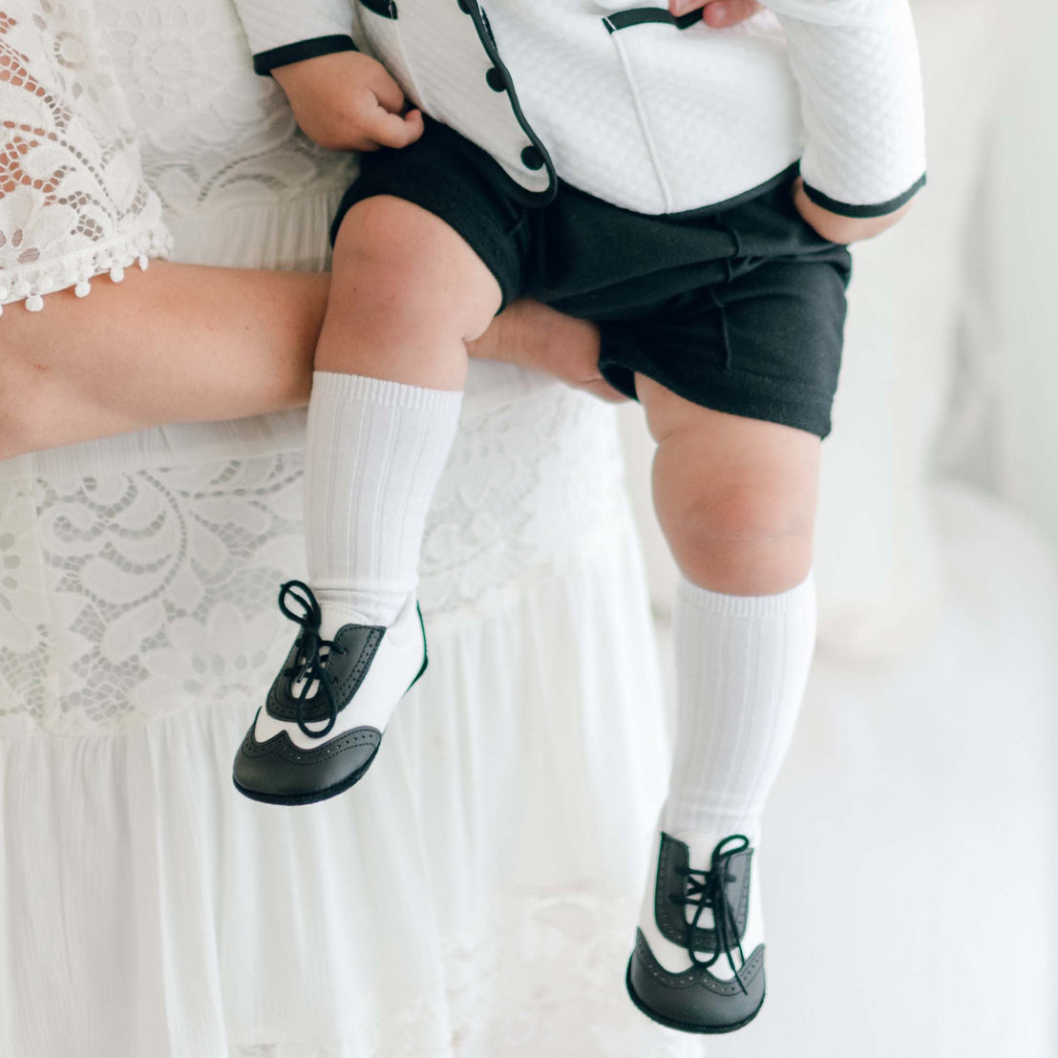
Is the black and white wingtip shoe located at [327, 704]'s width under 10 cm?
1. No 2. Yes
2
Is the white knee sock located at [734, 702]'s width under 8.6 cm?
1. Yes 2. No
1
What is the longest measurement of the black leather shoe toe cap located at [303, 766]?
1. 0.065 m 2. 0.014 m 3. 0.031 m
1
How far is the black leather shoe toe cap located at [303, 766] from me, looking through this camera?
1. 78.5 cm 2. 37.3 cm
1
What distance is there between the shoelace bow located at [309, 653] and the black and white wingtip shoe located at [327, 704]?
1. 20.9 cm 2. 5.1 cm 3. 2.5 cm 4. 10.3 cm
3
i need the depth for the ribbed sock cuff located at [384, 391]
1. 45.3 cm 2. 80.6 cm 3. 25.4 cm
2
